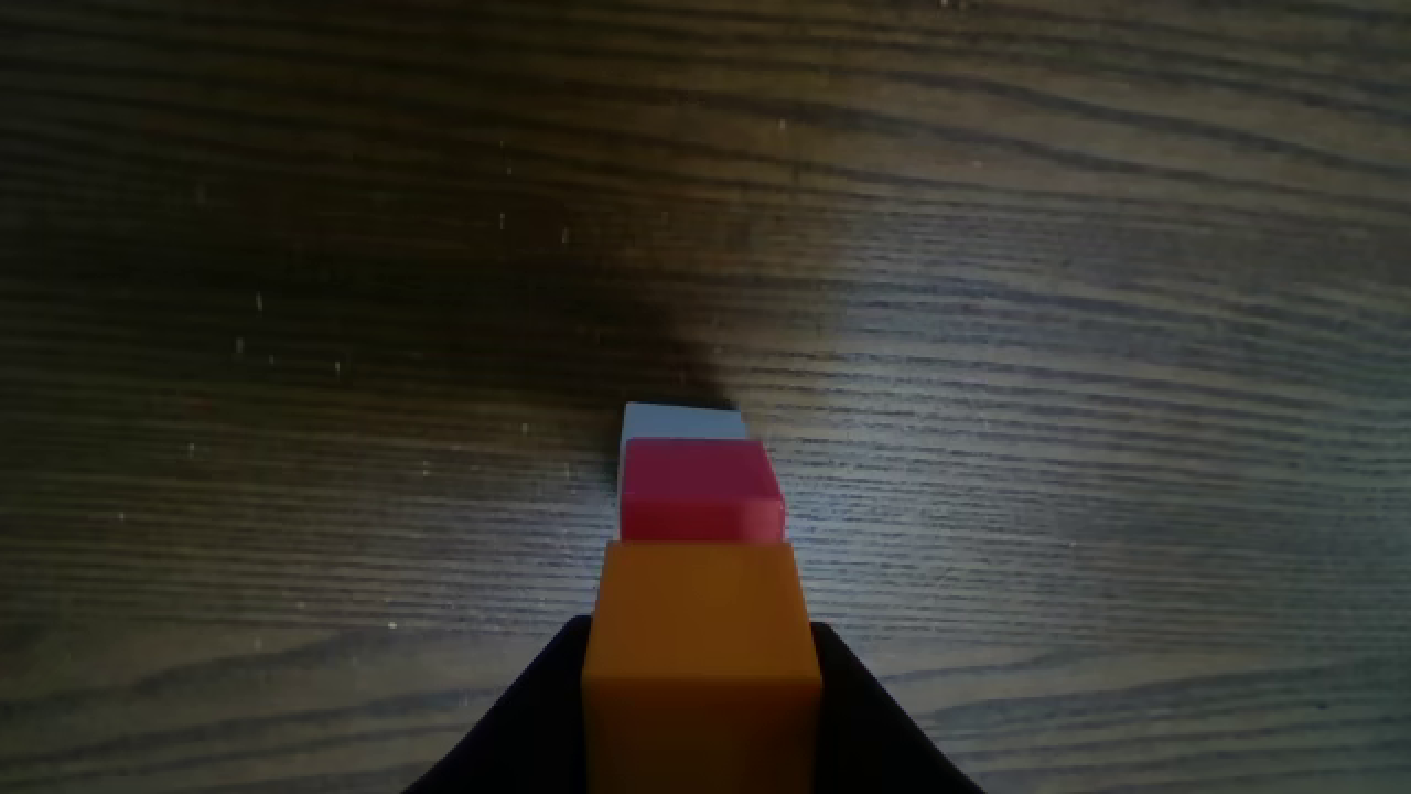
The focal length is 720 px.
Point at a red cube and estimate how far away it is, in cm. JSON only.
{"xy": [704, 490], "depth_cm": 11.0}
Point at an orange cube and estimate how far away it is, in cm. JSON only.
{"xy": [704, 695], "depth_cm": 7.5}
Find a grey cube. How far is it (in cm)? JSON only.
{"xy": [671, 420], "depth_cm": 15.4}
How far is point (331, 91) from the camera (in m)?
0.14
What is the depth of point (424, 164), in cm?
14.3
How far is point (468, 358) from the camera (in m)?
0.15
